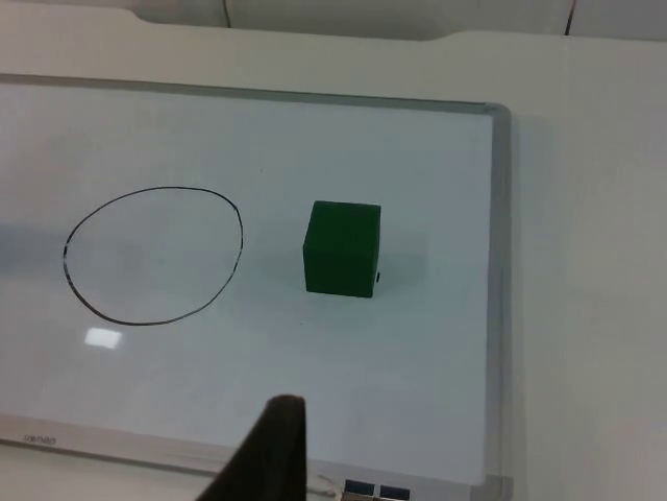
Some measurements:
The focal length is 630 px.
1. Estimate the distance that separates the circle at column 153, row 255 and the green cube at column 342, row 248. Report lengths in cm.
about 17 centimetres
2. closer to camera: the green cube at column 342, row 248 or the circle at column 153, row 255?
the green cube
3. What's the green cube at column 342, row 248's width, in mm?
about 51 millimetres
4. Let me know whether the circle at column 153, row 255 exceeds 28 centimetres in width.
no
